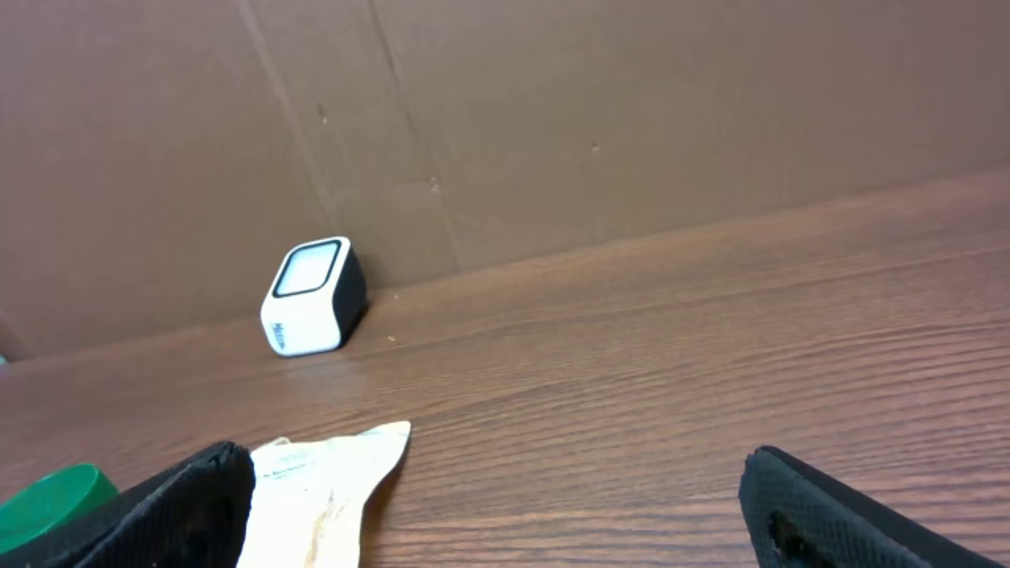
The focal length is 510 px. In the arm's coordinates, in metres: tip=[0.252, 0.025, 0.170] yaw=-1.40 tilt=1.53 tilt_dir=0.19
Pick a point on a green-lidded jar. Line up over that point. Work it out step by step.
Green-lidded jar: pixel (68, 494)
Where the gripper would land: below the picture
Gap right in the picture ≈ -0.290 m
Gap up in the picture ≈ 0.136 m
Picture right, in the arm's axes = (cos(yaw), sin(yaw)) = (cos(-1.40), sin(-1.40)) = (0.170, -0.985)
Picture up, in the arm's axes = (-sin(yaw), cos(yaw)) = (0.985, 0.170)
Move = gap right × picture right + gap up × picture up = -0.290 × (0.170, -0.985) + 0.136 × (0.985, 0.170) = (0.085, 0.309) m
New position = tip + move = (0.252, 0.025) + (0.085, 0.309) = (0.337, 0.334) m
Distance to move = √(0.085² + 0.309²) = 0.320 m
Lined up before moving (within 0.02 m)? 0.320 ≥ 0.02, so no
